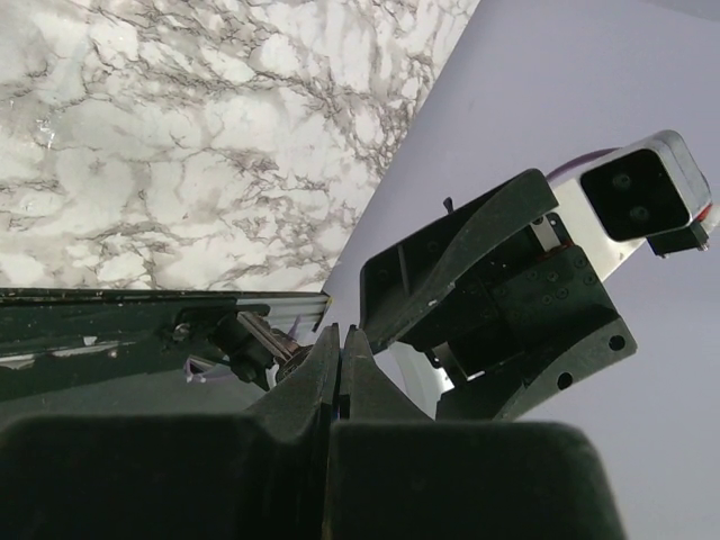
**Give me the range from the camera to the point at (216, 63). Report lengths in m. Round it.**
0.47 metres.

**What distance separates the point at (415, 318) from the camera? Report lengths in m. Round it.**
0.18 metres.

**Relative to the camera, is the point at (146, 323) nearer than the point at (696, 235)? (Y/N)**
N.

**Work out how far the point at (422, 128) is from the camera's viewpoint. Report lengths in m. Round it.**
0.90 metres.

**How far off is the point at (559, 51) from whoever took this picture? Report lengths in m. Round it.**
0.79 metres.

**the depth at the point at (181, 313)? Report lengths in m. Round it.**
0.63 metres.

